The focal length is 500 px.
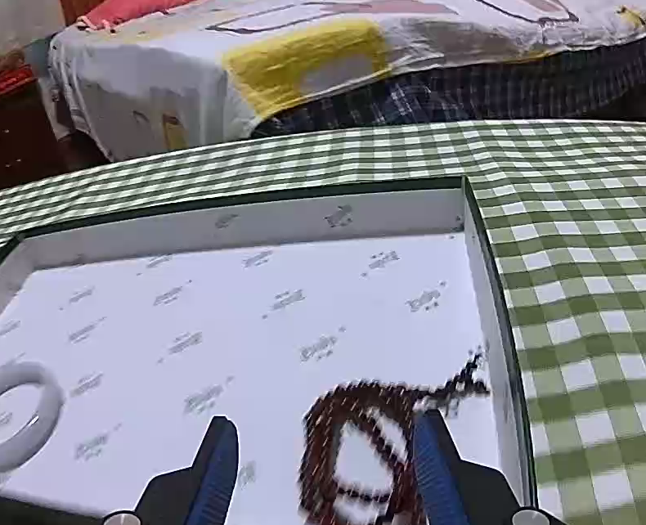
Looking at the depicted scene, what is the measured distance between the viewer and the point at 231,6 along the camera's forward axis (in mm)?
1196

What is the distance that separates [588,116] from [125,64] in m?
0.970

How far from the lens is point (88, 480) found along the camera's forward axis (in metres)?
0.192

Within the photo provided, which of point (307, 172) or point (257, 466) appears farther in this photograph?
point (307, 172)

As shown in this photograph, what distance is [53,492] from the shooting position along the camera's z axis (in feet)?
0.617

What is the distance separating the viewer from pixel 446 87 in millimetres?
690

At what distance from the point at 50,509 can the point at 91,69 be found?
4.420ft

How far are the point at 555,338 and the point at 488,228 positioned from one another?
0.332ft

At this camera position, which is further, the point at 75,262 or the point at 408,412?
the point at 75,262

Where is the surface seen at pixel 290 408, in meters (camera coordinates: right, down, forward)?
(-0.014, 0.063, 0.211)

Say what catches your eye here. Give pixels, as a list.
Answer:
- dark red bead string (370, 459)

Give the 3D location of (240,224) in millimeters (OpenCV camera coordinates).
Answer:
(-53, -25, 318)

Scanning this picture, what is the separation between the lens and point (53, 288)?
1.082ft

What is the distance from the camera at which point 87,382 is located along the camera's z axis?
244 millimetres

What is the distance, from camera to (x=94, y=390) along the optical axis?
0.238 metres

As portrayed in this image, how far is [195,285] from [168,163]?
28.2cm

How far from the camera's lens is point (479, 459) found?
0.571 ft

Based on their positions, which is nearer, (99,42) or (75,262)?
(75,262)
